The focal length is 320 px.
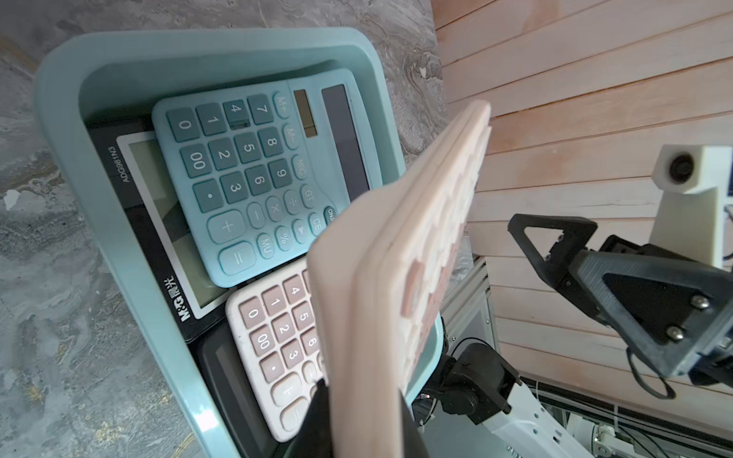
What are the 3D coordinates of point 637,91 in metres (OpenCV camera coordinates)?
(0.409, -0.195, 0.487)

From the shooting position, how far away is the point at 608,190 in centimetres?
55.0

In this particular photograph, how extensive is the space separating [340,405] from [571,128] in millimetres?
631

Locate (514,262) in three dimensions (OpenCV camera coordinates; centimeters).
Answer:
(31.3, 6.7, 69.1)

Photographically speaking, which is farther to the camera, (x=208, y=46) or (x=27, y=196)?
(x=27, y=196)

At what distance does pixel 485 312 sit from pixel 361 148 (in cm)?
59.9

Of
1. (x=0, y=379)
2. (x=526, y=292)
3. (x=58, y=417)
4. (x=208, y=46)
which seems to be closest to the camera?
(x=208, y=46)

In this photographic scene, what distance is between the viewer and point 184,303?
0.636 ft

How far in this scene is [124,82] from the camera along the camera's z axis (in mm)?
145

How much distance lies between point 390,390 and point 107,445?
29.5cm

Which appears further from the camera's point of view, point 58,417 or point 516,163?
point 516,163

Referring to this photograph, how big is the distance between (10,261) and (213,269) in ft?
0.46

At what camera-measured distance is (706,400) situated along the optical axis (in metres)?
0.55

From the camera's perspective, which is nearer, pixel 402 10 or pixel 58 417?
pixel 58 417

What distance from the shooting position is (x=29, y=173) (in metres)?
0.21

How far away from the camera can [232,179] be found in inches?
7.74

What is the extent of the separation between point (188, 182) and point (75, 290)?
0.432 ft

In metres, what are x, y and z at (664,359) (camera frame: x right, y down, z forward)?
(0.171, 0.069, 0.190)

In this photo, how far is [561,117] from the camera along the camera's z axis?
554 mm

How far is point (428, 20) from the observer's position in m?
0.55

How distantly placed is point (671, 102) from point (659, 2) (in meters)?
0.13

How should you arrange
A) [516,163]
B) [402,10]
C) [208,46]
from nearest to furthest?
[208,46] → [402,10] → [516,163]

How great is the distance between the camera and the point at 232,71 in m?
0.18
